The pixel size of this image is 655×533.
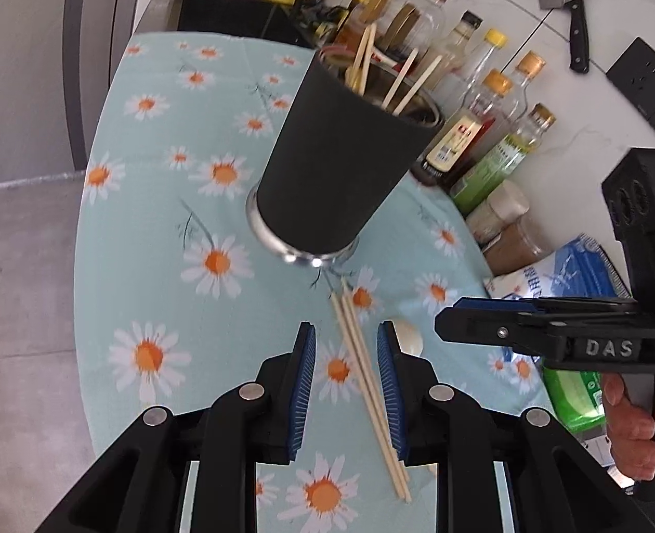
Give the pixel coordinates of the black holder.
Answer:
[341,164]

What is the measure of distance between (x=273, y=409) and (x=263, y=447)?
1.2 cm

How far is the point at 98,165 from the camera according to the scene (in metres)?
0.253

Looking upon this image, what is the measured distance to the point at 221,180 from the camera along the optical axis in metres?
0.307

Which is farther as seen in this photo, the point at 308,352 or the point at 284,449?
the point at 308,352

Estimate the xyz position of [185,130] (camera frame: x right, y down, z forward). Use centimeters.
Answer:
(-16.7, -15.4, 32.2)

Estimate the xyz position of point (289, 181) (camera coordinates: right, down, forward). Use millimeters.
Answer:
(-29, -65, 240)

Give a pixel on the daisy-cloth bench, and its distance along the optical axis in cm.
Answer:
[164,195], 27.1 cm

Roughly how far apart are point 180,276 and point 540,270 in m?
0.392

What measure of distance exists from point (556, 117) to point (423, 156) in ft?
0.699

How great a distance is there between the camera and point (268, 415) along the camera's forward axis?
0.078 metres

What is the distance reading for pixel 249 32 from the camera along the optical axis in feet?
2.643

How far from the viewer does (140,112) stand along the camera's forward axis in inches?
12.15

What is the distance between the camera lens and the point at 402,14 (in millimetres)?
402

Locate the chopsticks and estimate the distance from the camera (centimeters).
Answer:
[370,383], 25.6 centimeters

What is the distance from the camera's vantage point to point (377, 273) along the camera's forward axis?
12.84 inches

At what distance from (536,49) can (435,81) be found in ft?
0.601

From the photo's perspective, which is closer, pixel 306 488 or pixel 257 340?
pixel 306 488

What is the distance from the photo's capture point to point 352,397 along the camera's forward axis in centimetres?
24.6

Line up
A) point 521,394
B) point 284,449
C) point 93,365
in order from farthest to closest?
point 521,394 > point 93,365 > point 284,449
